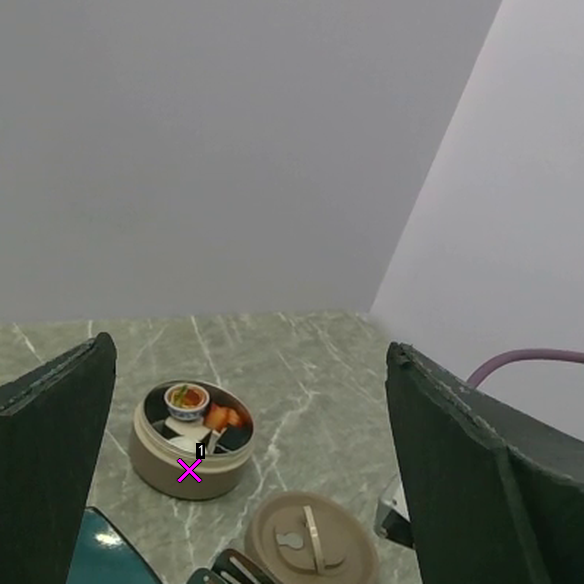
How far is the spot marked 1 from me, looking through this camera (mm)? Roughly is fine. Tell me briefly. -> 488 millimeters from the camera.
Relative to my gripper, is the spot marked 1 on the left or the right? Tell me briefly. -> Should be left.
